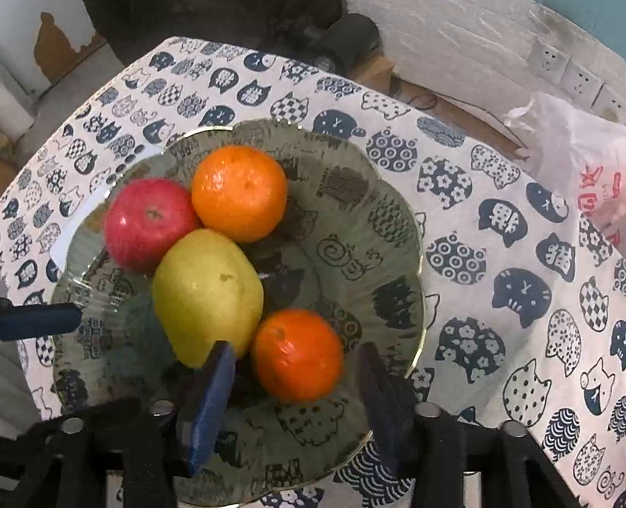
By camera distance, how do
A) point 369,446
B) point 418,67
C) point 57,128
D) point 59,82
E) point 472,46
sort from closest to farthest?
point 369,446 < point 472,46 < point 418,67 < point 57,128 < point 59,82

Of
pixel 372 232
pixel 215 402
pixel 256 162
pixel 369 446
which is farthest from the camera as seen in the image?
pixel 372 232

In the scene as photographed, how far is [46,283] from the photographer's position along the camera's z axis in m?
0.222

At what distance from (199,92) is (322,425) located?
351 mm

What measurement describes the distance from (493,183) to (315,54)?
61.4 centimetres

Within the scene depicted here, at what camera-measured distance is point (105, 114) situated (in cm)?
32.6

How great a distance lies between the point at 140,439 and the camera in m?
0.057

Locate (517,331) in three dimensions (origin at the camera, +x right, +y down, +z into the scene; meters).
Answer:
(0.121, 0.043, 0.149)

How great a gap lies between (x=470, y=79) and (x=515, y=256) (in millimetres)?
676

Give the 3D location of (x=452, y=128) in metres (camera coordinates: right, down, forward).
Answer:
(0.115, -0.104, 0.221)

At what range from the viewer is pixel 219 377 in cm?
9.2

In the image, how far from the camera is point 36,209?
0.896 feet

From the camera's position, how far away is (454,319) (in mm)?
168

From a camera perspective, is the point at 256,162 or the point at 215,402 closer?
the point at 215,402

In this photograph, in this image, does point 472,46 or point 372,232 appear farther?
point 472,46

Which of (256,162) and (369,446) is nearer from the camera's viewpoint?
(369,446)

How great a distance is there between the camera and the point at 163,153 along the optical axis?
21.9 cm

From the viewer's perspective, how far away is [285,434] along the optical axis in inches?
6.20

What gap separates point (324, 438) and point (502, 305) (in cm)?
13.0

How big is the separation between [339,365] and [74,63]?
8.931ft

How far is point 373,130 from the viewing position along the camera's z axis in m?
0.234

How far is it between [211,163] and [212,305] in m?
0.093

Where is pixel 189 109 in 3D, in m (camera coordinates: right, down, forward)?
(-0.136, -0.165, 0.303)
